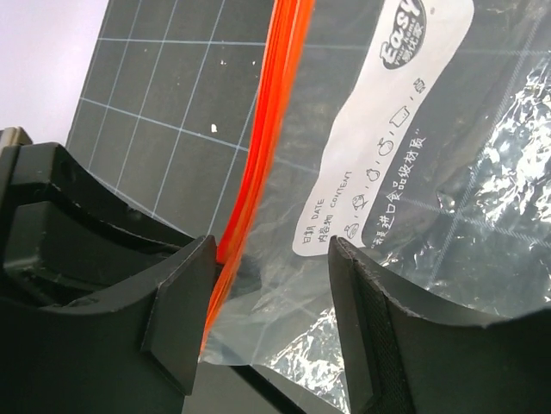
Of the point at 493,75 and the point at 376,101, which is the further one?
the point at 376,101

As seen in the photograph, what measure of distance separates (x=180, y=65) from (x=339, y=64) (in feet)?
0.77

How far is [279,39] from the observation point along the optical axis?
4.94 inches

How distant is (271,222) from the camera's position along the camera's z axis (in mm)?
303

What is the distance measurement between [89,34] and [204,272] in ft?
2.22

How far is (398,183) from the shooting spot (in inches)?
9.54

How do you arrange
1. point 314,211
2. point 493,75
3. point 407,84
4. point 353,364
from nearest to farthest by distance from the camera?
point 353,364 → point 493,75 → point 407,84 → point 314,211

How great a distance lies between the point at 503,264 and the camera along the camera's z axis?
19.8cm

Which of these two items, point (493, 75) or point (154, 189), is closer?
point (493, 75)

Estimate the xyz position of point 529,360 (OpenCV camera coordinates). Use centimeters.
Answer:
(2.7, 1.6, 3.5)

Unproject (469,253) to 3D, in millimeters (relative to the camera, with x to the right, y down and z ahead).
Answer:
(121, 29, 209)

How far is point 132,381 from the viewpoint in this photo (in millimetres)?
68

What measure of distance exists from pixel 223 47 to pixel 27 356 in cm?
39.5

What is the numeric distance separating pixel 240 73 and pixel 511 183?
27.1 centimetres

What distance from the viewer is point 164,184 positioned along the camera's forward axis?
41.2cm

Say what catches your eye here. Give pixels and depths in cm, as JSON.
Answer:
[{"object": "zipper", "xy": [271, 113], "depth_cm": 13.4}, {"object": "white label", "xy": [387, 129], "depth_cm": 25.2}]

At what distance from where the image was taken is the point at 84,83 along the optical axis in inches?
23.70

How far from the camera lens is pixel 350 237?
257mm
